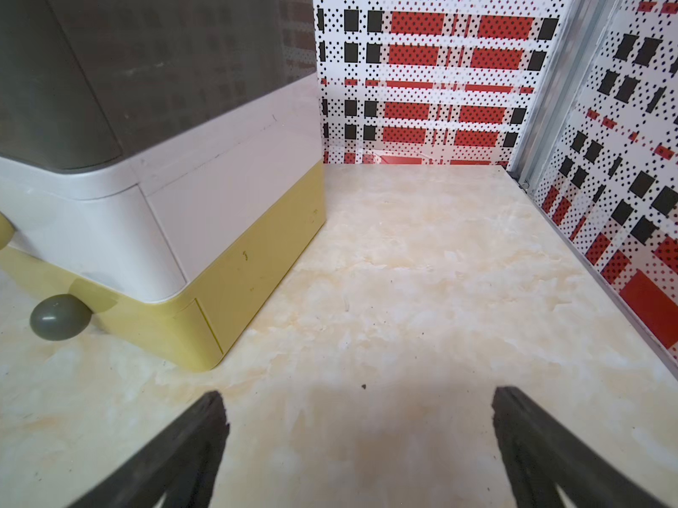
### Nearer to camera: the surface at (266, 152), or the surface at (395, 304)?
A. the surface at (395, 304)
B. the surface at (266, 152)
B.

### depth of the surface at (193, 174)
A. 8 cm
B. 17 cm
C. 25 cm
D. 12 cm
B.

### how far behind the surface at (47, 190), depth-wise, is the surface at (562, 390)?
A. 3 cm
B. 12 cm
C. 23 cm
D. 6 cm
D.

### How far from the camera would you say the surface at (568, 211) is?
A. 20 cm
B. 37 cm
B.

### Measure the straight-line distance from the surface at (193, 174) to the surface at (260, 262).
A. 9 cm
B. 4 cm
A.

